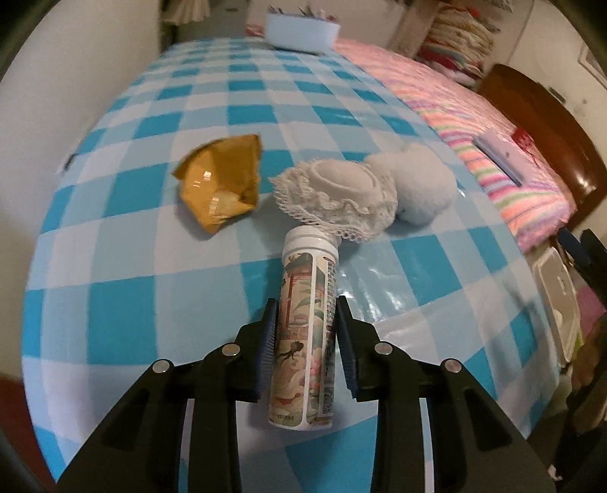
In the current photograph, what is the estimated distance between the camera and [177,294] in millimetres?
126

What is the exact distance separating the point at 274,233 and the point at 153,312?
3.84 inches

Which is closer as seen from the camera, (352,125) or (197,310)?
(197,310)

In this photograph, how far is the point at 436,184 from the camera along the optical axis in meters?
0.176

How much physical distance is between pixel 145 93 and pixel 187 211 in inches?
12.12

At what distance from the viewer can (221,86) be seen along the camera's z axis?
280mm

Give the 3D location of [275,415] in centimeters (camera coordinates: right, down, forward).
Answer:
(-1.2, 7.2, 8.2)

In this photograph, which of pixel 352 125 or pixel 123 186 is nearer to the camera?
pixel 123 186

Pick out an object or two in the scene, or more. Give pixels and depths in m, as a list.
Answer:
- white cylindrical tube (305, 334): 0.100 m
- blue-and-white checked tabletop (125, 314): 0.110 m

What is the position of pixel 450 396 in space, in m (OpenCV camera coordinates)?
(0.045, 0.045, 0.051)

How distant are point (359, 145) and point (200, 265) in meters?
0.213

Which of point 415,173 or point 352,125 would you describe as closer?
point 415,173

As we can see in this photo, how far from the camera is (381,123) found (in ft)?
0.972

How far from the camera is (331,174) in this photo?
15.0 centimetres

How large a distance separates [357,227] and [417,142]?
24.3 centimetres

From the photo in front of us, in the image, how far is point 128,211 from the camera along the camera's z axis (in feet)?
0.479

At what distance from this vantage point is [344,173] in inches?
5.84

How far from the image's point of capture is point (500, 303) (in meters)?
0.170
